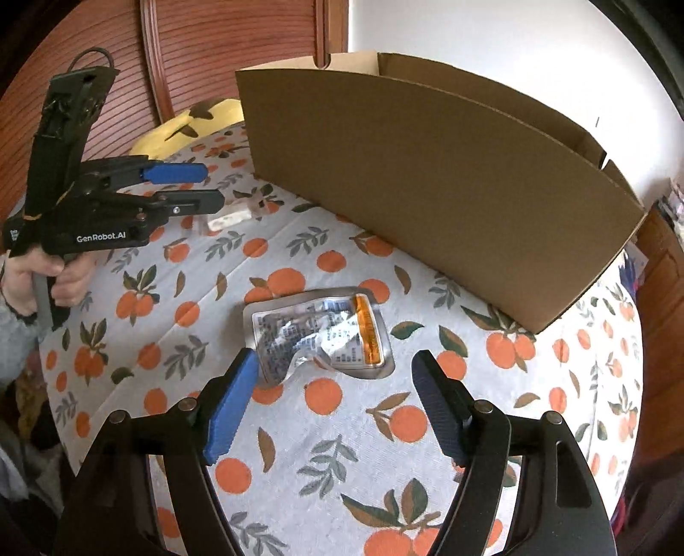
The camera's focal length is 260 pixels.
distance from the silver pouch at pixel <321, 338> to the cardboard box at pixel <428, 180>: 0.108 m
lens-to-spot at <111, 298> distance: 0.166 m
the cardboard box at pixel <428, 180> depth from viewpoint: 0.137 m
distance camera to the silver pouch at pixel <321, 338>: 0.139 m
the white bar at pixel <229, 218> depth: 0.205 m
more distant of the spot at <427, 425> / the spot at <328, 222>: the spot at <328, 222>
